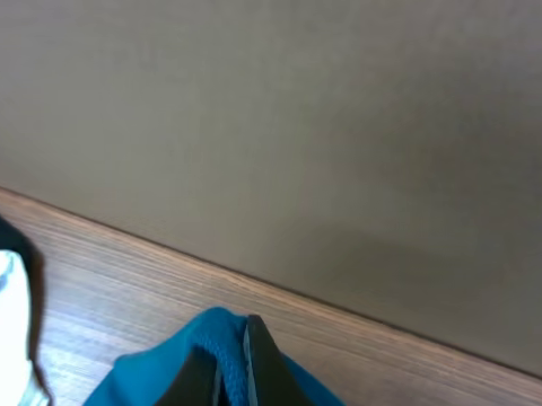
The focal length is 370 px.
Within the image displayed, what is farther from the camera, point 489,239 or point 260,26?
point 489,239

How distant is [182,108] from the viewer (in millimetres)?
161

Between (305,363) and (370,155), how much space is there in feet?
0.761

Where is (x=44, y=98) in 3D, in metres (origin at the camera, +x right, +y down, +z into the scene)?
(-0.120, -0.055, 0.184)

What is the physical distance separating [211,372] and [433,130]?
110 millimetres

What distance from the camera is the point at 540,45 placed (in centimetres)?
9.8

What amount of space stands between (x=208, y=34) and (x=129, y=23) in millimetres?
31

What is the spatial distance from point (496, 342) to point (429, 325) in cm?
4.7

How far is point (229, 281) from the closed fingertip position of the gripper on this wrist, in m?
0.257

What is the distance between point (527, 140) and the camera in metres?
0.125

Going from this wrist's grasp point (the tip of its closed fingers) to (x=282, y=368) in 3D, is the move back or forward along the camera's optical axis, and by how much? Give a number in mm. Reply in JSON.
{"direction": "back", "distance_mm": 28}

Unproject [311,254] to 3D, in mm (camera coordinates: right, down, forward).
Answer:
(27, 35, 253)

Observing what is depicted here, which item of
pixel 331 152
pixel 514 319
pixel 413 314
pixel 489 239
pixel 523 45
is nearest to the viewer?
pixel 523 45

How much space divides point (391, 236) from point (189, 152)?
0.116m

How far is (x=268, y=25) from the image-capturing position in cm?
11.4

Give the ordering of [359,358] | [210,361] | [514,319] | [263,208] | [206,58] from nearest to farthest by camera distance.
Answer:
[210,361]
[206,58]
[263,208]
[514,319]
[359,358]

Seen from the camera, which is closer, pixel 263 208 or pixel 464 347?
pixel 263 208

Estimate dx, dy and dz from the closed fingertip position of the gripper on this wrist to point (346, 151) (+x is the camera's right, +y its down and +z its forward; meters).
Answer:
(0.040, -0.055, 0.059)

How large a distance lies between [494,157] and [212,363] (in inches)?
4.74

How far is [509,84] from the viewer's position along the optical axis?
11.0 cm

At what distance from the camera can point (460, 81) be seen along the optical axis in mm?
113

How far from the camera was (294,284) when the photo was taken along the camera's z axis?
1.051 feet

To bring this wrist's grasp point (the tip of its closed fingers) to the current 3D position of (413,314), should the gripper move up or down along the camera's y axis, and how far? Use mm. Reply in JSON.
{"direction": "down", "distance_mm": 53}

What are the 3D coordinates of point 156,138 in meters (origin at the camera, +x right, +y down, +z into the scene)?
(-0.060, -0.034, 0.186)

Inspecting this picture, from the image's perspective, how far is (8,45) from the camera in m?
0.157

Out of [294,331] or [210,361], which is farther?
[294,331]

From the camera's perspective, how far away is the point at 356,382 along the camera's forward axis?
31.8cm
